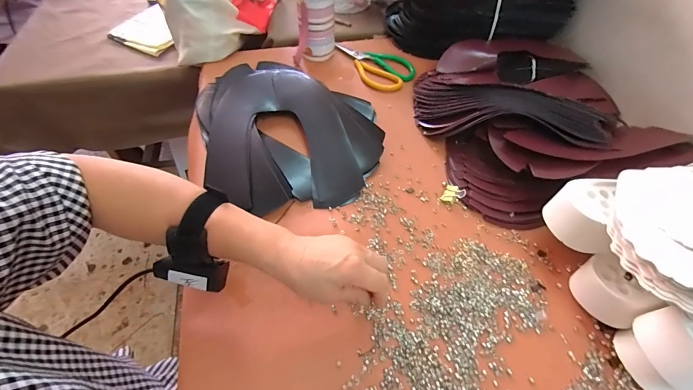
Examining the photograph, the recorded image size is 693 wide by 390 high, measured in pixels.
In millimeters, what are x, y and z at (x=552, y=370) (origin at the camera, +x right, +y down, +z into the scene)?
(215, 183, 349)

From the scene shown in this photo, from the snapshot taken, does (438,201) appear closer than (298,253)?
No

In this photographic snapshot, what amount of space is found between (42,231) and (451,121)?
483 millimetres

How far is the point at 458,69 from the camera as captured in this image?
0.566m

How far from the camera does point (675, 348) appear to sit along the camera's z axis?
29.7 centimetres

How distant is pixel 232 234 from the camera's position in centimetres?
32.0

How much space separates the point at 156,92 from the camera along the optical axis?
0.740 metres

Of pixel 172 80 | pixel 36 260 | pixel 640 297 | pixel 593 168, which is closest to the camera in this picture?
pixel 36 260

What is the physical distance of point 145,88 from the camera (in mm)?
728

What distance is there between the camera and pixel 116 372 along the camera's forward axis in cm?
30.3

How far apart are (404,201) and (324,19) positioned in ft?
1.192

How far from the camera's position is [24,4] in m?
1.006

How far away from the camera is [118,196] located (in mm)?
298

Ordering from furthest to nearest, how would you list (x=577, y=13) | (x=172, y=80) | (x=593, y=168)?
(x=172, y=80) > (x=577, y=13) > (x=593, y=168)

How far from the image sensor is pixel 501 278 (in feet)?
1.325

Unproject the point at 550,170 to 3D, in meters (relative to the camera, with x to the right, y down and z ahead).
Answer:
(0.269, -0.033, 0.440)

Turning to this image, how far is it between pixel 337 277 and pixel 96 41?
0.857 metres

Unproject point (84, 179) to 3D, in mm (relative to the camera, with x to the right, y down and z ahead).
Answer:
(-227, -14, 290)

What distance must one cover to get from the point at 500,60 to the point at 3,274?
66.2cm

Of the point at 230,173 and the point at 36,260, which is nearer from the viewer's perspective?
the point at 36,260

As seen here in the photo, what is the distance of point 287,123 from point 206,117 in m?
0.126

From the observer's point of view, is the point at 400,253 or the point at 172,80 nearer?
the point at 400,253

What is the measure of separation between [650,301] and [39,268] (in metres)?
0.567
